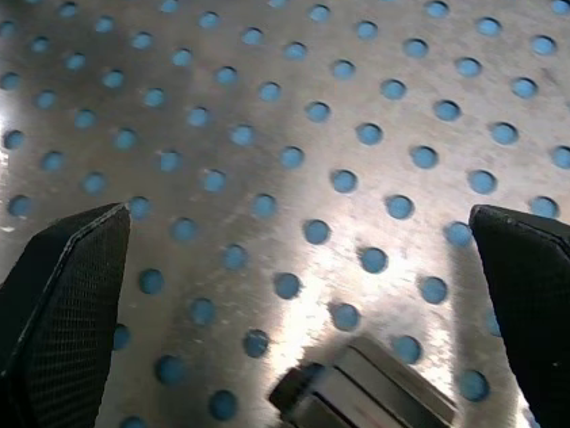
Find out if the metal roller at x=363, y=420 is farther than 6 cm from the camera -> Yep.
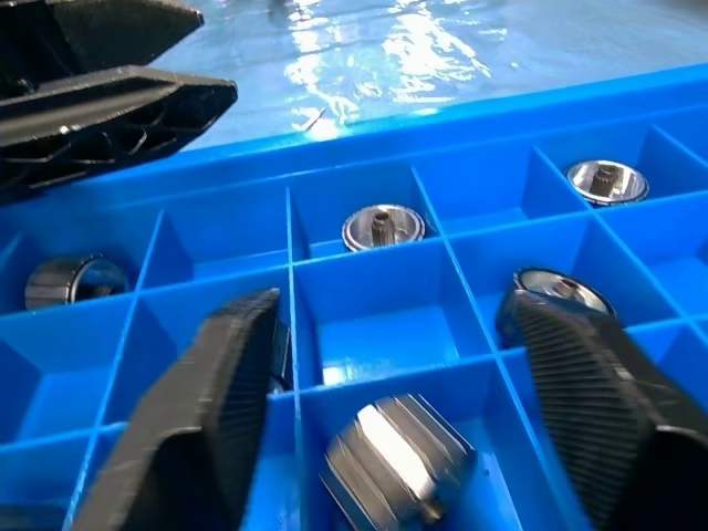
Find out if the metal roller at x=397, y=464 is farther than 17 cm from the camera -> Nope.
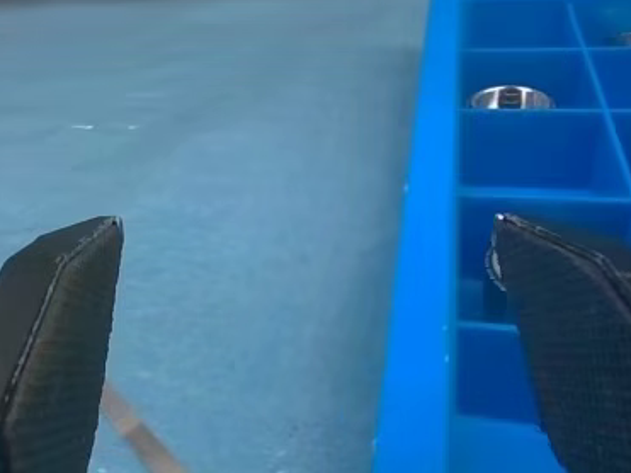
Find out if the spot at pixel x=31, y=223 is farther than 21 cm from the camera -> Yep.
